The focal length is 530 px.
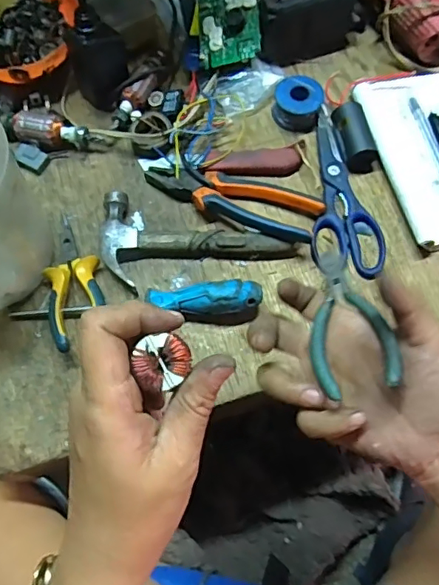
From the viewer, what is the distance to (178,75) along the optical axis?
25.62 inches

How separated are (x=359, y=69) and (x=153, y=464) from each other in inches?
22.65

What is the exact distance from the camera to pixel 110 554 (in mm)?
241

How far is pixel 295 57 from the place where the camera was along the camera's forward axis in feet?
2.21

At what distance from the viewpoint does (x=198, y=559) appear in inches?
26.20

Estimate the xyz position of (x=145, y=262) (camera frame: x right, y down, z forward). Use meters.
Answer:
(-0.079, -0.032, 0.555)

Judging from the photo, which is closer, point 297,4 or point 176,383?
point 176,383

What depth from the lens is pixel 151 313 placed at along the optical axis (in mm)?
240

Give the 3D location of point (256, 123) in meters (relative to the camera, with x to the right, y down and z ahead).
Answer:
(0.041, -0.197, 0.626)

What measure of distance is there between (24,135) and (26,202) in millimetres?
155

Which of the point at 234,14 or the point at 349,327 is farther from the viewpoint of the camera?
the point at 234,14

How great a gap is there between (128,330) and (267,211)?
373 mm

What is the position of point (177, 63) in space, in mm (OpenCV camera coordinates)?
(-53, -286, 661)

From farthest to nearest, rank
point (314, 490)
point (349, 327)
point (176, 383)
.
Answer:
point (314, 490), point (349, 327), point (176, 383)

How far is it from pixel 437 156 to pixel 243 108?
0.722 feet

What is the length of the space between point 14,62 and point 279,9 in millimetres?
304

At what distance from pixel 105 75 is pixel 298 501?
1.955ft

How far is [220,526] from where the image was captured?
75.1 cm

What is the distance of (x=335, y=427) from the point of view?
0.33m

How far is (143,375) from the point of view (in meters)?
0.24

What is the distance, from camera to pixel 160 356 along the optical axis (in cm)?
24.3

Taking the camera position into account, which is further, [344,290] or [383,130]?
[383,130]

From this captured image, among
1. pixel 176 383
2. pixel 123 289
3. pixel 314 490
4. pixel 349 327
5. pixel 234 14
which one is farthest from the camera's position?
pixel 314 490
